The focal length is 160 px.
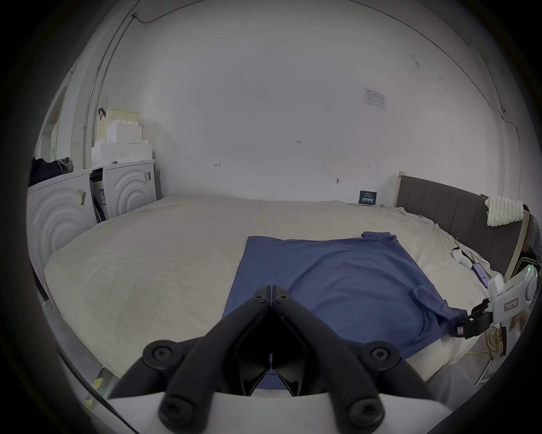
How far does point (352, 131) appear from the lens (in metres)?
1.065

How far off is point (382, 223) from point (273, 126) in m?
1.008

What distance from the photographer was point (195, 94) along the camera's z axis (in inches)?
39.66

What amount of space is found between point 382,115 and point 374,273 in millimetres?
1380

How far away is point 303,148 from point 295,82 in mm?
563

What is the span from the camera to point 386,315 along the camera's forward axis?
9.77 inches

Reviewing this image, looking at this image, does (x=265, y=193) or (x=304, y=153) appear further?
(x=265, y=193)

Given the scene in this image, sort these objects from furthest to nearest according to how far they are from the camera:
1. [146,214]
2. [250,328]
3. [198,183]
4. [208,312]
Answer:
[198,183] > [146,214] > [208,312] > [250,328]

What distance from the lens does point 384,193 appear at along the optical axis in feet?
3.949

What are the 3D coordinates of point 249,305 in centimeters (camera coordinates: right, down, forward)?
(-1.2, 5.0, 8.2)

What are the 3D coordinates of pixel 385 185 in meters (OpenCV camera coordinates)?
(1.014, -0.284, 1.180)

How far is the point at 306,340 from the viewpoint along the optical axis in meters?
0.055

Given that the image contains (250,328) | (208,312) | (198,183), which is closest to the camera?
(250,328)

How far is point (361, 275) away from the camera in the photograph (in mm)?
381

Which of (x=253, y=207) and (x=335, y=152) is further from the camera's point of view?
(x=335, y=152)

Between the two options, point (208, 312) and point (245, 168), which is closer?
point (208, 312)

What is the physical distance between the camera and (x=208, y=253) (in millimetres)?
464

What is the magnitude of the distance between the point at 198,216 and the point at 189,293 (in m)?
0.517

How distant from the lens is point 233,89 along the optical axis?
1001 mm

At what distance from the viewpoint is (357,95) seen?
3.124 ft

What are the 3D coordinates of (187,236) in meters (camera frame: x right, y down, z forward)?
(-0.318, 0.072, 0.553)

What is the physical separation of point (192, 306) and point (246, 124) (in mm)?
1228

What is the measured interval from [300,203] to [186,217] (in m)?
0.732
